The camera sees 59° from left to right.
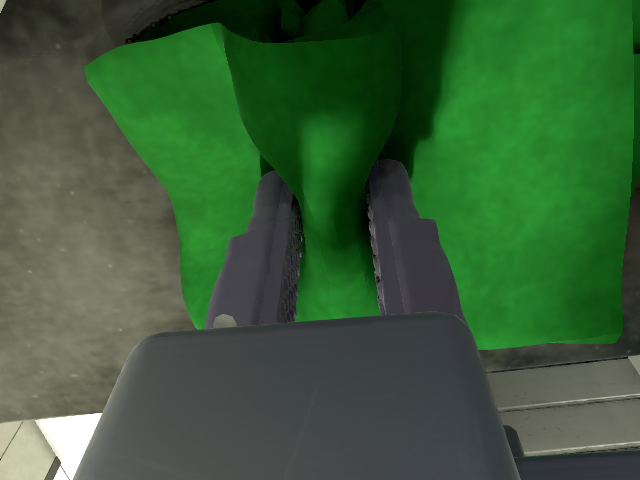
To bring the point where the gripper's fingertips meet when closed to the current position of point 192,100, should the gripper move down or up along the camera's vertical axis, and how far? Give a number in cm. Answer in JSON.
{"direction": "up", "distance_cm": 2.1}

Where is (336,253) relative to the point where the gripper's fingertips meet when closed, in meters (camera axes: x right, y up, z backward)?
(0.000, -0.018, 0.024)

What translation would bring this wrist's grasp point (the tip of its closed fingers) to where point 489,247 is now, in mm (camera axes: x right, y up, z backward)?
(47, -17, -1)

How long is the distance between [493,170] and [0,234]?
0.166 meters

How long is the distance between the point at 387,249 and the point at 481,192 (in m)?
0.054

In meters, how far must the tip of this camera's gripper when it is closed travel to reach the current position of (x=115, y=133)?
0.071

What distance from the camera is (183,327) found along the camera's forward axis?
217 mm

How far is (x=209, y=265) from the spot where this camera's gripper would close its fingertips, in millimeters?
46

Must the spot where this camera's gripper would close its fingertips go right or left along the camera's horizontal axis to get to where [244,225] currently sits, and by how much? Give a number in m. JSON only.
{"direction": "left", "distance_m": 0.027}

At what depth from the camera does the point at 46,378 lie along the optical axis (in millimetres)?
232

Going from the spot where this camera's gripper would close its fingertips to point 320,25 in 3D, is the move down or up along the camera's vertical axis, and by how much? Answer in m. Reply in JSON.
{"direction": "up", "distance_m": 0.035}

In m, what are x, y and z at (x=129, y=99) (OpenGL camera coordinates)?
(-0.048, 0.036, -0.143)

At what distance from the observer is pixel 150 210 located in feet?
0.626

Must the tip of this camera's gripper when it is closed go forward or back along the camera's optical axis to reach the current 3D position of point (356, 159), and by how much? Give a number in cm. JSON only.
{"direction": "back", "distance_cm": 3.8}

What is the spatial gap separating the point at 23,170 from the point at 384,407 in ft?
0.587

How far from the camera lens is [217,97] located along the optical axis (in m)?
0.148

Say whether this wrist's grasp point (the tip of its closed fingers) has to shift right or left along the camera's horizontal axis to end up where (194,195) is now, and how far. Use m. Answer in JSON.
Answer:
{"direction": "left", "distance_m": 0.041}

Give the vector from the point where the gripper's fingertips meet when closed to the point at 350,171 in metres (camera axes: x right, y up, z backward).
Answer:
(0.003, 0.001, 0.037)

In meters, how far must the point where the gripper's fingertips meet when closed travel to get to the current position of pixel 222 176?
0.033

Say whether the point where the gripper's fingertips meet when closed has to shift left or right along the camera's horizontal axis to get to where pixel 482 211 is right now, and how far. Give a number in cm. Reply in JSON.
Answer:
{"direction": "right", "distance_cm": 4.3}
